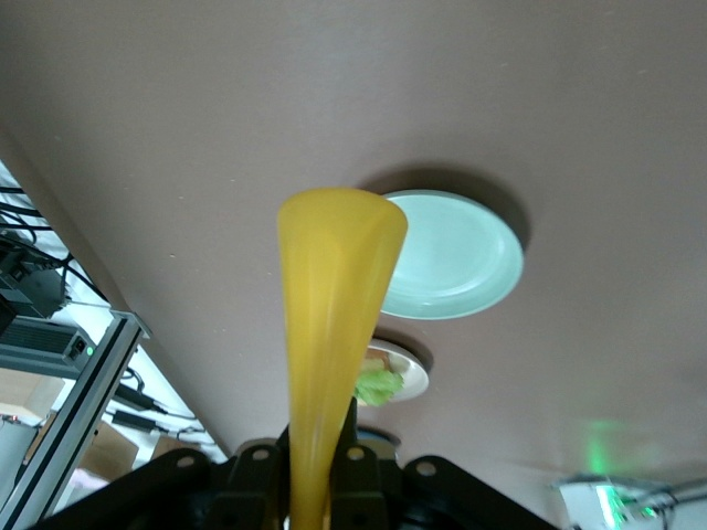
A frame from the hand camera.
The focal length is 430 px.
Between point (584,30) and point (629,364), the more distant from the lens is point (629,364).
Looking at point (479,256) and point (657,189), what sits nearer the lens is point (657,189).
The distance separating point (657,189) and point (583,70) is roughly 14 cm.
The distance between the lens and point (583,70) is 29 cm.
The distance from the camera to point (96,151) is 42 cm.
The segment joining point (479,256) and point (557,485) has a length of 92 cm.
